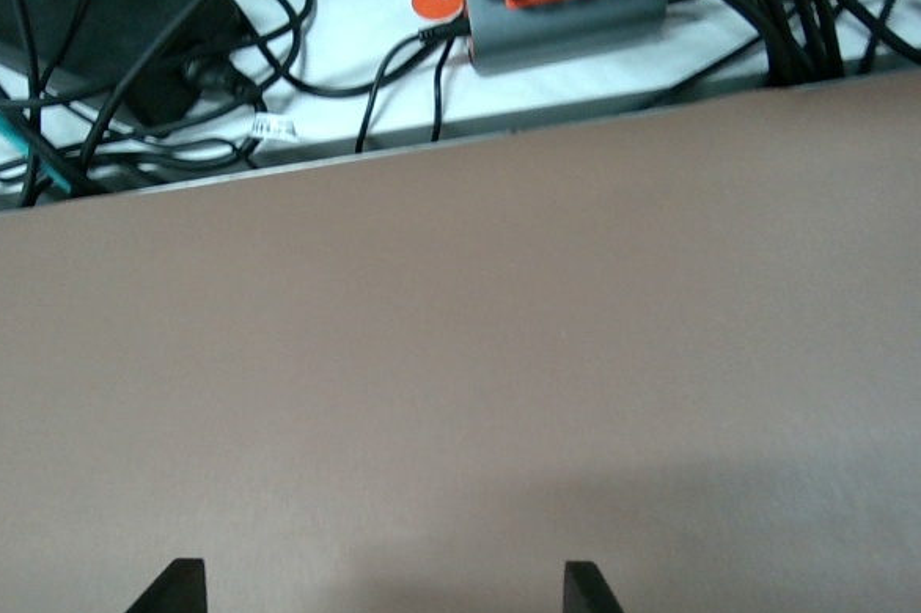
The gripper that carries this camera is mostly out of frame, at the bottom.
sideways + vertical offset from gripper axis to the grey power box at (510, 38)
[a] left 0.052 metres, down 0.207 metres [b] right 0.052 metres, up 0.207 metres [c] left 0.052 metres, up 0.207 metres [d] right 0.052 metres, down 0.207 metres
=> [b] right 0.052 metres, up 0.207 metres
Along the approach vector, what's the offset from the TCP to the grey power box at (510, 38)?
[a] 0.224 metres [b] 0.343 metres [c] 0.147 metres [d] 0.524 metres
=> [c] 0.147 metres
